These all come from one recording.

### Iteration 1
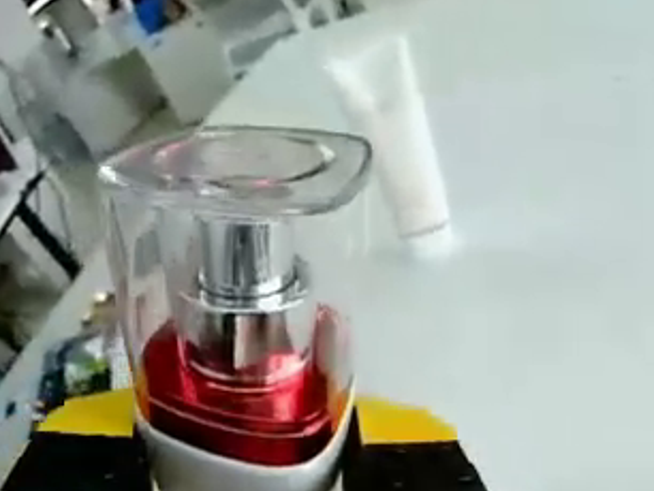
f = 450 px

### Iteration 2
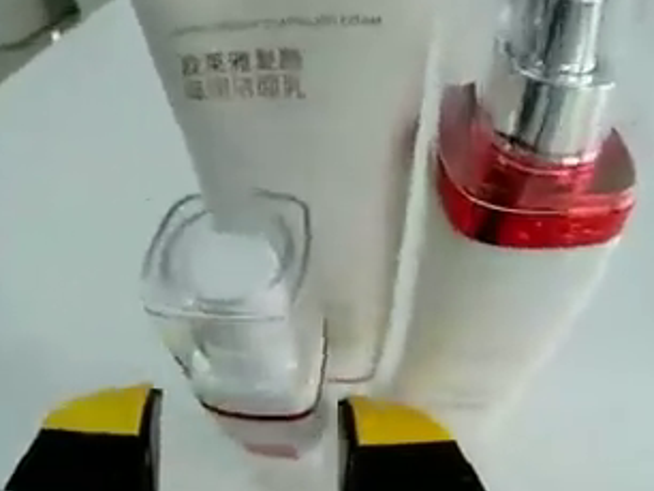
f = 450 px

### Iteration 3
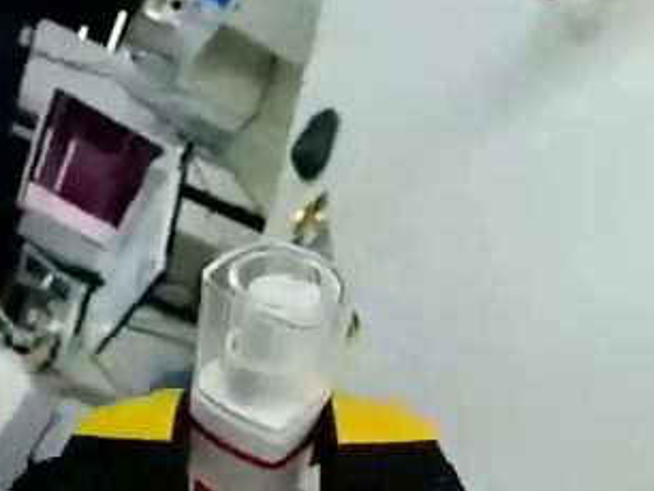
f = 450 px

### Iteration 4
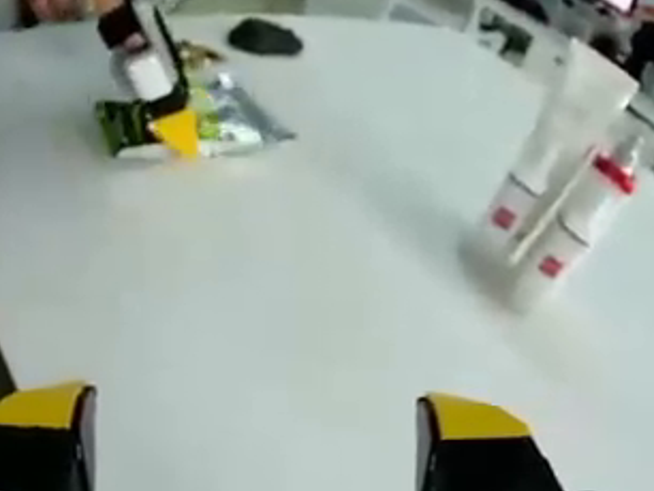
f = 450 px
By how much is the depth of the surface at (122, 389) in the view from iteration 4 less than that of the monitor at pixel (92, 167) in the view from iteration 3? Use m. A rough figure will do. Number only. 0.53
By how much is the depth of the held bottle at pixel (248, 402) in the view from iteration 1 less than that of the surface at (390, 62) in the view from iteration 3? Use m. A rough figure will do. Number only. 0.43
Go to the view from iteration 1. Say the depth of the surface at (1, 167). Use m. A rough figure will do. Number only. 0.60
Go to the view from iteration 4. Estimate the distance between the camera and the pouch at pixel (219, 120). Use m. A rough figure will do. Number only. 0.37
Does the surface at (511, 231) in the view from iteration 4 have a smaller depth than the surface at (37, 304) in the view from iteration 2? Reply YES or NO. NO
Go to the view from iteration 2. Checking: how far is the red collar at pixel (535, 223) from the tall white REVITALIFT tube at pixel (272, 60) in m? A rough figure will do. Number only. 0.05
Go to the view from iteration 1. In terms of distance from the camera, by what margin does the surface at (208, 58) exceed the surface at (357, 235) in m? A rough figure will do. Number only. 2.06
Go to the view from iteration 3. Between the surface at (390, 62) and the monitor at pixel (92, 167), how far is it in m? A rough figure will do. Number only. 0.54
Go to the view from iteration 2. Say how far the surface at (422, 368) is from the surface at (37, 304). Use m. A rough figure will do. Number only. 0.21
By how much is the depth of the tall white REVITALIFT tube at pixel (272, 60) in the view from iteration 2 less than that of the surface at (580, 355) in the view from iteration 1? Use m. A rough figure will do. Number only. 0.19
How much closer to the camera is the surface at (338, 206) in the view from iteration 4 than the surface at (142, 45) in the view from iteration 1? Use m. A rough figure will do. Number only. 2.20
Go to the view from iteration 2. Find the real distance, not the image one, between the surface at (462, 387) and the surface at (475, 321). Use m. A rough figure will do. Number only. 0.03
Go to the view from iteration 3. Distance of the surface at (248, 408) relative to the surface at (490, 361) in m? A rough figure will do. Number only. 0.21
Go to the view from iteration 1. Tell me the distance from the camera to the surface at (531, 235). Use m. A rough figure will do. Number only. 0.36
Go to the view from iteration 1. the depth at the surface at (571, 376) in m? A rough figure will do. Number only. 0.26
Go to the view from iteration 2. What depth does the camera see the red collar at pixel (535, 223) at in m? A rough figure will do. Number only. 0.07
